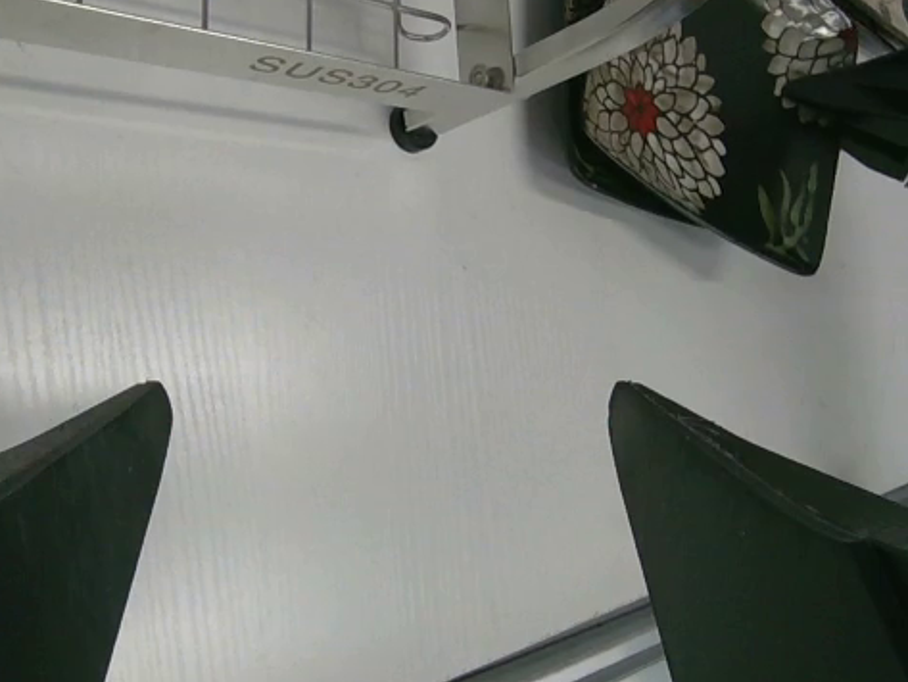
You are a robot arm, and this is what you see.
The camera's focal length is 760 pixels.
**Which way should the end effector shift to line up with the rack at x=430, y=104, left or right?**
right

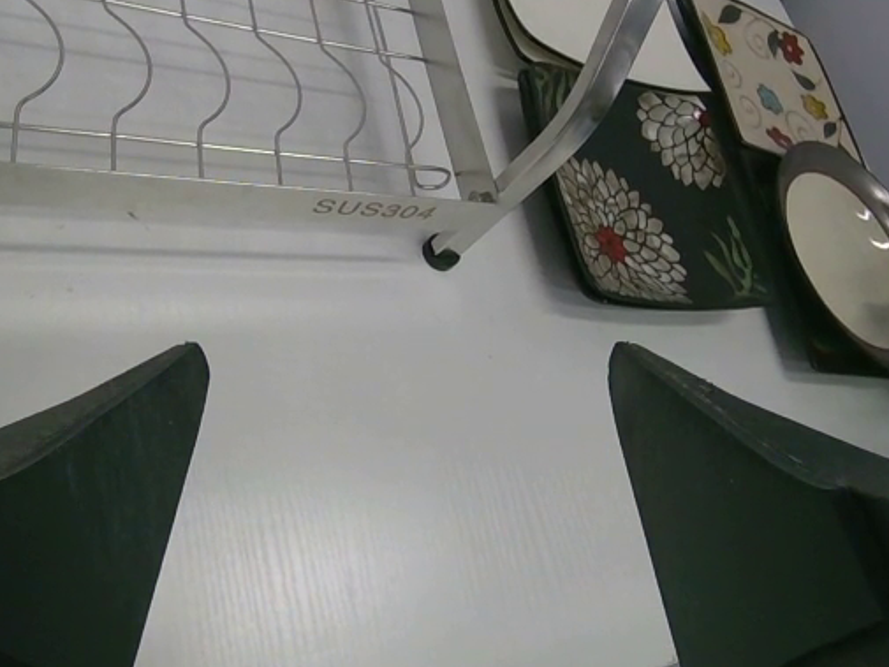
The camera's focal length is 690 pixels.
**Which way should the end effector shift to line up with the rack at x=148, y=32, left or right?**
left

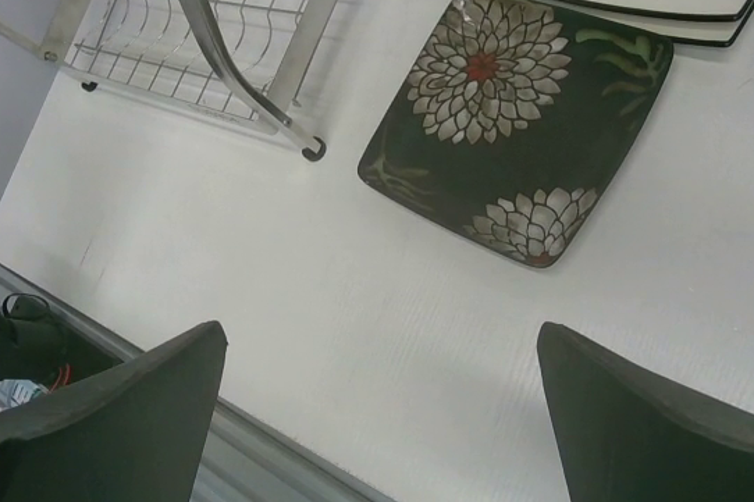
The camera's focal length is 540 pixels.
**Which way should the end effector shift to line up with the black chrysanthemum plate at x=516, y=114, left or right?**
right

